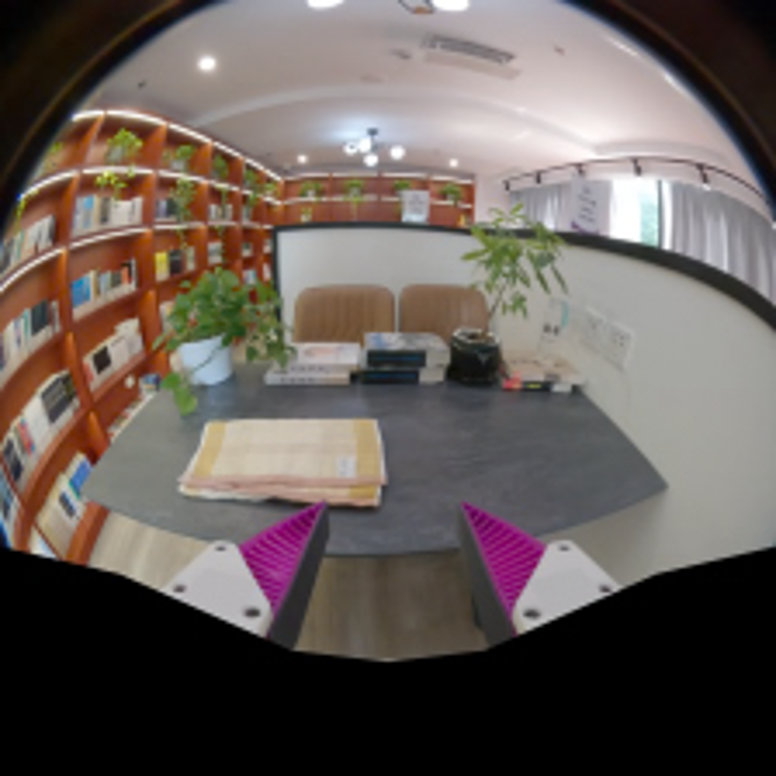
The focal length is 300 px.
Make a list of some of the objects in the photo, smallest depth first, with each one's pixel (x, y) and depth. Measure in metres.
white wall socket: [621, 341]; 0.568 m
green plant in white pot: [216, 313]; 0.609 m
white wall socket: [594, 334]; 0.679 m
book: [275, 375]; 0.715 m
book: [379, 348]; 0.729 m
book: [524, 372]; 0.730 m
book: [316, 358]; 0.751 m
brown leather chair: [348, 313]; 1.204 m
brown leather chair: [441, 310]; 1.300 m

